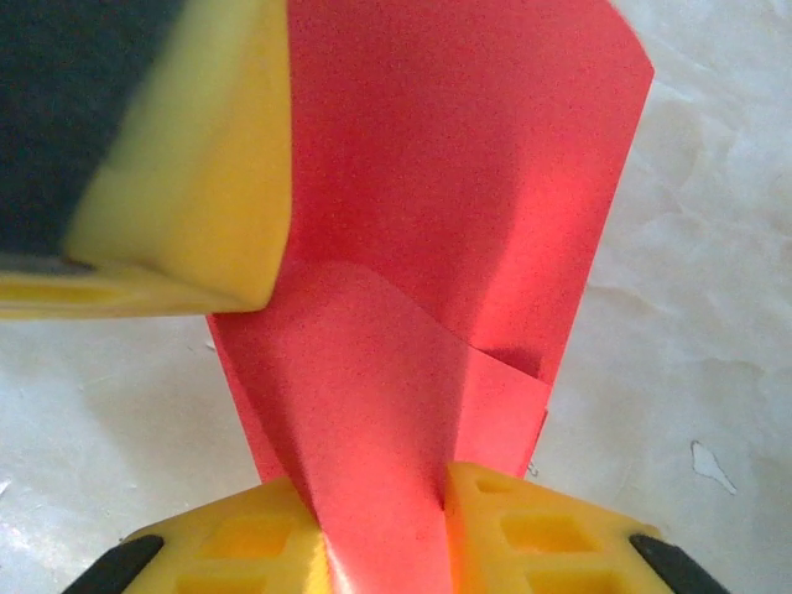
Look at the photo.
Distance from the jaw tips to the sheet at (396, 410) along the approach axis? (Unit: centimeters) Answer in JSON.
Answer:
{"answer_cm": 1}
